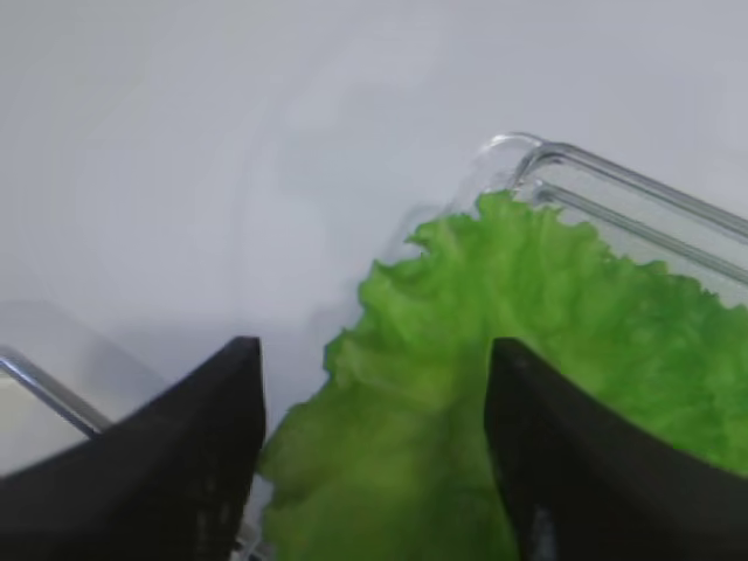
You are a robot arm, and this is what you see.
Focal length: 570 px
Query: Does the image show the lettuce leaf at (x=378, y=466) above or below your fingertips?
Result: below
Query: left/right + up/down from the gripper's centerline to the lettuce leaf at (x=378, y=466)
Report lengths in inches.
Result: 0.0 inches right, 0.5 inches down
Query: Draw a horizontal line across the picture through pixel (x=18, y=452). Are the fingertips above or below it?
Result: above
